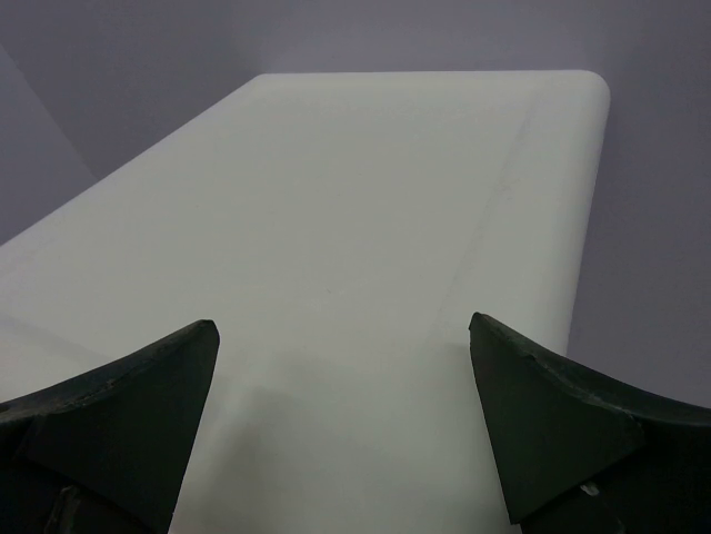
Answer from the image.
Q: Estimate the camera's range to point (x=134, y=249). In m, please. Format: JSON
A: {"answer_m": 0.241}
Q: Where along the depth axis is point (x=543, y=392), counting from the camera (m)? Format: JSON
A: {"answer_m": 0.090}
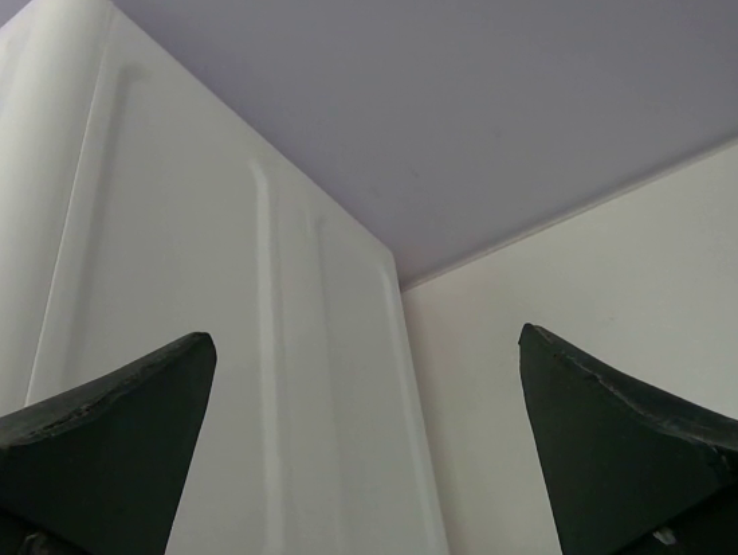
Q: Estimate the camera's range to point (x=298, y=518). In m, please. Format: JSON
A: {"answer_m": 0.304}
Q: Where along the depth axis is point (x=167, y=299), counting from the camera (m)? Format: JSON
A: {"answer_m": 0.285}
